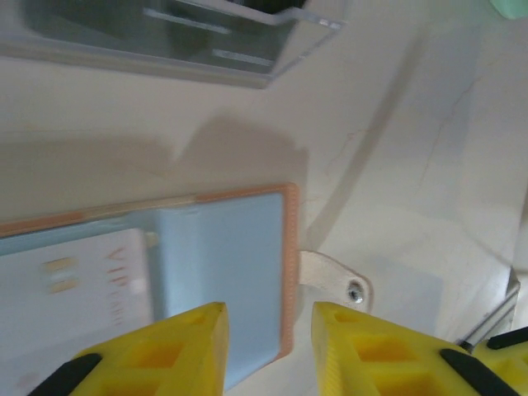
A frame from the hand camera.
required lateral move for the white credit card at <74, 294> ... left
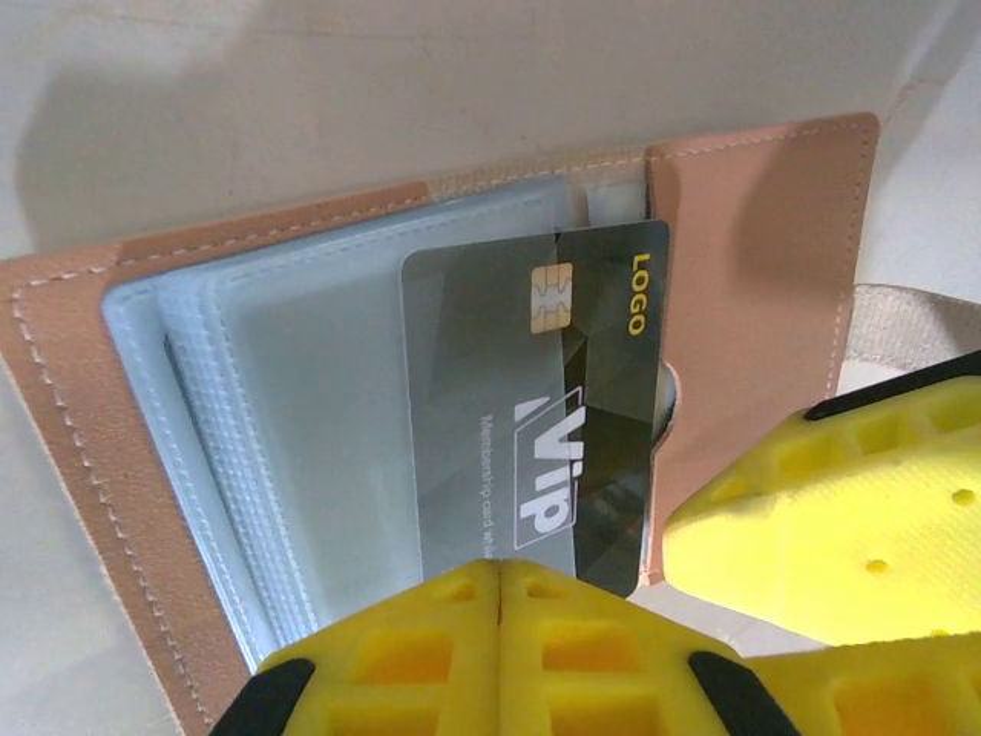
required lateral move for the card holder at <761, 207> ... right
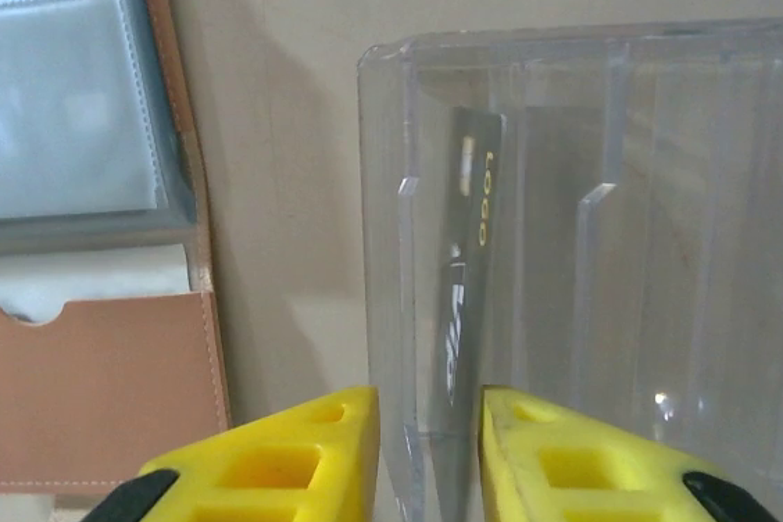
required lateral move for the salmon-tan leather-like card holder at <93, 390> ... left
